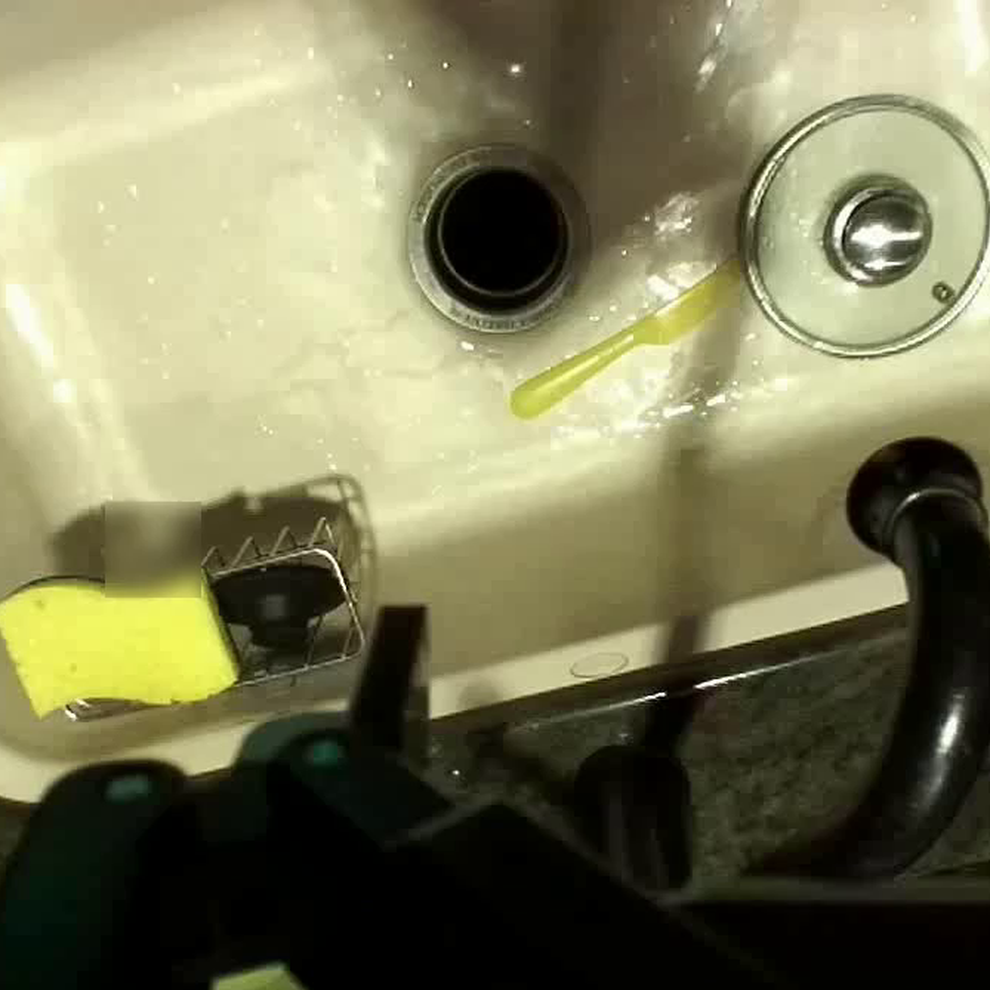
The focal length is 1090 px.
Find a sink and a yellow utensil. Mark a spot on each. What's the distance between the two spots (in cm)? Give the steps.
Sink: at (193, 311), depth ≈ 68.9 cm
Yellow utensil: at (628, 342), depth ≈ 68.8 cm
Gap across the image ≈ 27.7 cm
Depth gap = 68.9 - 68.8 = 0.1 cm
Straight-line distance = √(gap across the image² + depth gap²) = √(27.7² + 0.1²) = 27.7 cm
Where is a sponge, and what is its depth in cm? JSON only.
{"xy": [116, 645], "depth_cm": 59.0}
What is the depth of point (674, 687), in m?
0.537
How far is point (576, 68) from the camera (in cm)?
63.1
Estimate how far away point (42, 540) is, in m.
0.691
